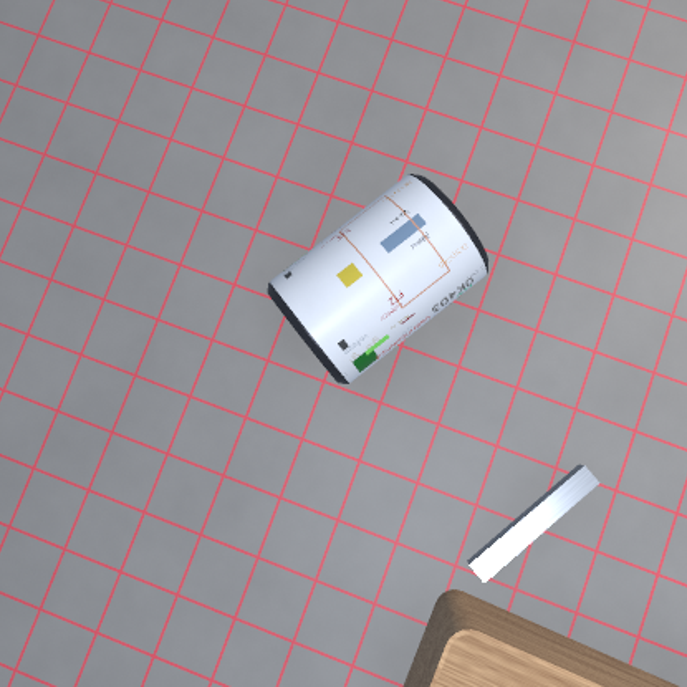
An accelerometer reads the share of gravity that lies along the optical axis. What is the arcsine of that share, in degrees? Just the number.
83
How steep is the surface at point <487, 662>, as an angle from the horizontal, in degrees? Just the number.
0
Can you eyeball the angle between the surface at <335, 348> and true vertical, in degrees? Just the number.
57
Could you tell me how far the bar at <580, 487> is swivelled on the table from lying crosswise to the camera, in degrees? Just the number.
40
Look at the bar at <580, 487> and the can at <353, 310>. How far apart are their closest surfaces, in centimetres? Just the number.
12.1
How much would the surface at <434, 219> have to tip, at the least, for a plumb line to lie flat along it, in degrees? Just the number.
88
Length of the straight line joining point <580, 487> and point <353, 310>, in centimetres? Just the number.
16.9
